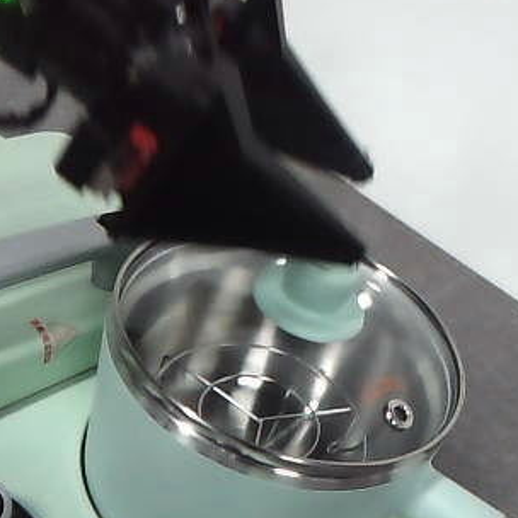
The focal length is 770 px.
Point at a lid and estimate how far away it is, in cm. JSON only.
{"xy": [310, 375], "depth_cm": 38.9}
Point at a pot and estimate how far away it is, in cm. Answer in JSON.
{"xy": [273, 363], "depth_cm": 38.9}
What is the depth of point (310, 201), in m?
0.256
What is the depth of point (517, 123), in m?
0.686
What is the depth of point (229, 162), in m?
0.246
